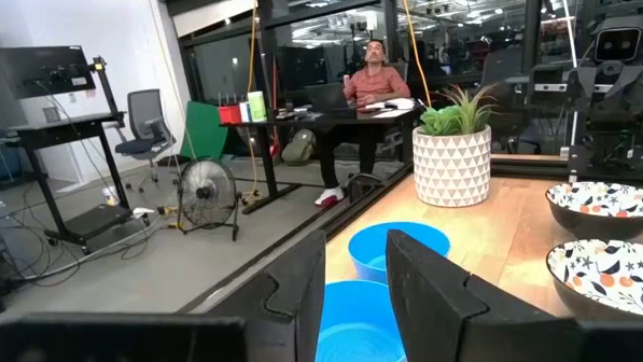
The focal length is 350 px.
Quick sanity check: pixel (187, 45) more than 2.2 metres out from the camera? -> Yes
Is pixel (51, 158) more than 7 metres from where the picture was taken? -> No
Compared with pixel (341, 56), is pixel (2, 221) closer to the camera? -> Yes
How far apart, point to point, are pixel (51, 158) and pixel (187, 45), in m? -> 2.00 metres
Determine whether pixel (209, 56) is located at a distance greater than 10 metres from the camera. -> No
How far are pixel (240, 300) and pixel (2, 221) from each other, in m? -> 2.96 metres
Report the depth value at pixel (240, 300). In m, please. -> 0.06 metres
